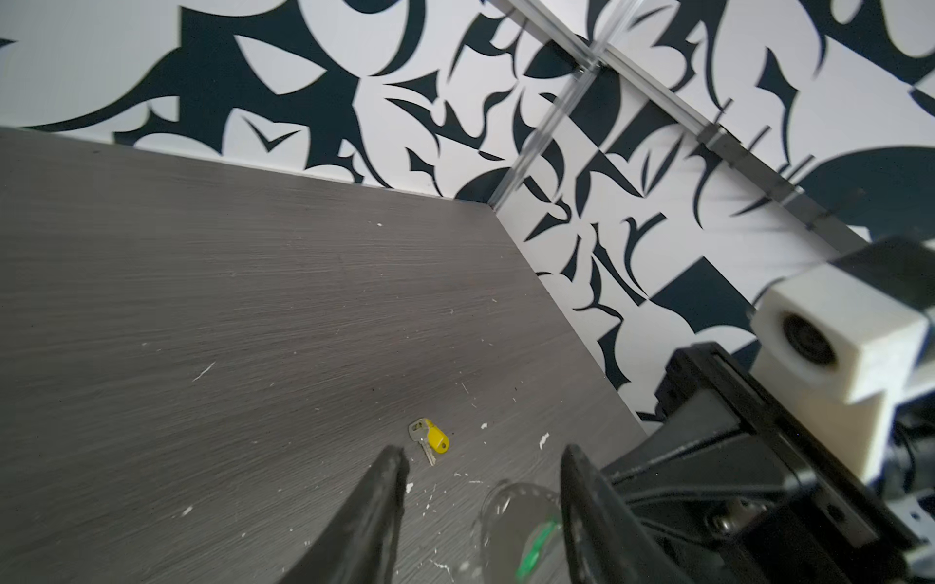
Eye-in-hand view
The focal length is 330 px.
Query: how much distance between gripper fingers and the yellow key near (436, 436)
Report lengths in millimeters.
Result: 355 millimeters.
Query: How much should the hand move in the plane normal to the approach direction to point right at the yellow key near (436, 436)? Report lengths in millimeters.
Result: Left by 51 millimeters, then down by 268 millimeters.
